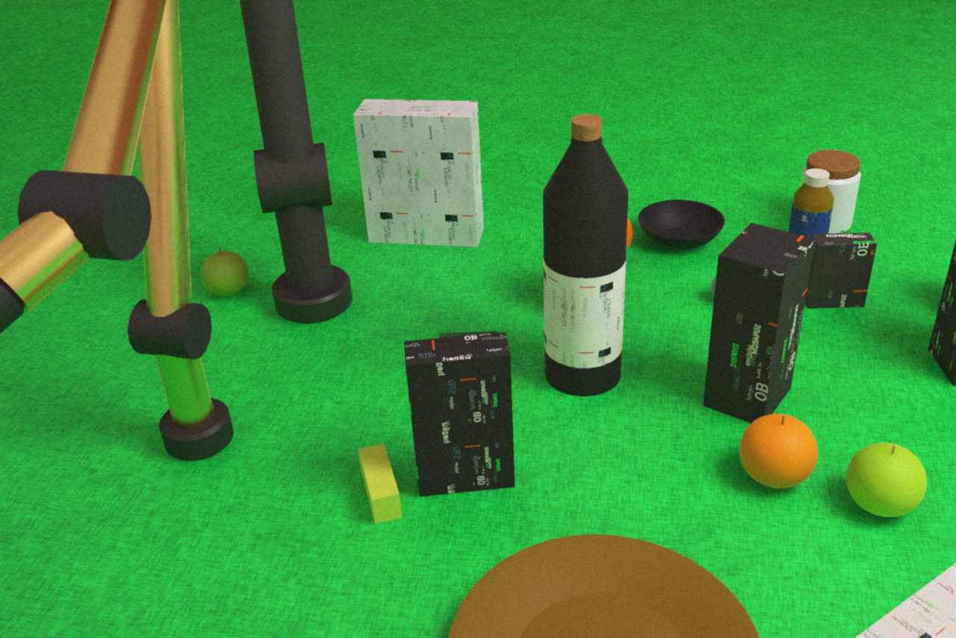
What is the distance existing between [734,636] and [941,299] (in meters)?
0.517

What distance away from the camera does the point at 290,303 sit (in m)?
1.237

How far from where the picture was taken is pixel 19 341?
49.23 inches

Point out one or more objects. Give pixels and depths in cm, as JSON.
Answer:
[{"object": "bottle", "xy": [812, 205], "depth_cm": 129.6}, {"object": "block", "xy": [379, 483], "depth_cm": 95.3}]

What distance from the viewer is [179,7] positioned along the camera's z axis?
251.5 cm

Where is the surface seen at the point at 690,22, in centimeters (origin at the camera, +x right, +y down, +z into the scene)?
(48.1, -67.2, 222.1)

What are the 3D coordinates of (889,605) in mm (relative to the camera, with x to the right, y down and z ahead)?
(354, 246, 842)

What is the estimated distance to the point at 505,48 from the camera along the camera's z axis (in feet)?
6.967

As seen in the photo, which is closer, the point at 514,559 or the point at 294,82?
the point at 514,559

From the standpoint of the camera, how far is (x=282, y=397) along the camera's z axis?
1.126m

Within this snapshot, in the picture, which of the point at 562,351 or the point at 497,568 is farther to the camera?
the point at 562,351

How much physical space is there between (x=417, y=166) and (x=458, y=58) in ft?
2.684

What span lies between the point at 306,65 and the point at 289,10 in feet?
3.357

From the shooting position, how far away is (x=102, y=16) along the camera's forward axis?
8.151ft

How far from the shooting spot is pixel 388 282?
52.30 inches

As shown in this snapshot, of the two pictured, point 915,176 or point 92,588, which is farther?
point 915,176

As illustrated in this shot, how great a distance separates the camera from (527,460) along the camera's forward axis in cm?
101.8

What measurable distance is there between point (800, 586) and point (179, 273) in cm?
64.7
